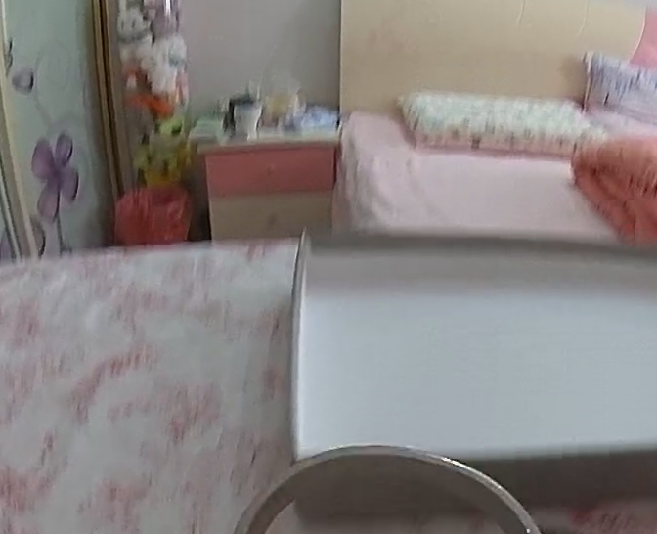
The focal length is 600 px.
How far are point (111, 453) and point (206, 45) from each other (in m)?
2.134

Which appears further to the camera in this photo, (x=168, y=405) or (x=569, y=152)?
(x=569, y=152)

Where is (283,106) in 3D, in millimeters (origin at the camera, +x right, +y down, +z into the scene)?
(-168, -583, 2110)

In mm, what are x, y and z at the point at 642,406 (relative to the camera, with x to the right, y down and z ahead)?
(160, 65, 271)

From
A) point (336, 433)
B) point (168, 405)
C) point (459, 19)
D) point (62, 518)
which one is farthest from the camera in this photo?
point (459, 19)

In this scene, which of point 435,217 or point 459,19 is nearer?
point 435,217

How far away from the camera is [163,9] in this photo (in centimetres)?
189.5

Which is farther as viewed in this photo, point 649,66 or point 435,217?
point 649,66

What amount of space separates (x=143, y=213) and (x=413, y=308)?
67.98 inches

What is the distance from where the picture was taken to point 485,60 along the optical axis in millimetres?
2108

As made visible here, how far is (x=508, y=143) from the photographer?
180.4 centimetres

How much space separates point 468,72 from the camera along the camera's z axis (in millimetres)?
2128

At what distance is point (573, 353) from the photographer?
1.035 feet

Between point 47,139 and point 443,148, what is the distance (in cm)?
120.1

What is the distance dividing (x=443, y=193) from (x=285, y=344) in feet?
4.004

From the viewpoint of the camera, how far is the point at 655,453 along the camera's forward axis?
0.655ft

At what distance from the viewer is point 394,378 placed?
0.295 meters

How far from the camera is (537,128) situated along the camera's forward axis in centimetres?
180.8

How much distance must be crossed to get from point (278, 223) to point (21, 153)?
903 millimetres

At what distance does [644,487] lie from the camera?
0.210 meters

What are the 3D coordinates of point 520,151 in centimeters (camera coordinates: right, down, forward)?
(58.6, -38.2, 180.4)

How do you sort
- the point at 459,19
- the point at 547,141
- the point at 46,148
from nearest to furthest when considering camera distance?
1. the point at 46,148
2. the point at 547,141
3. the point at 459,19

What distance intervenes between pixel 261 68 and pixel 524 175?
1.087 m
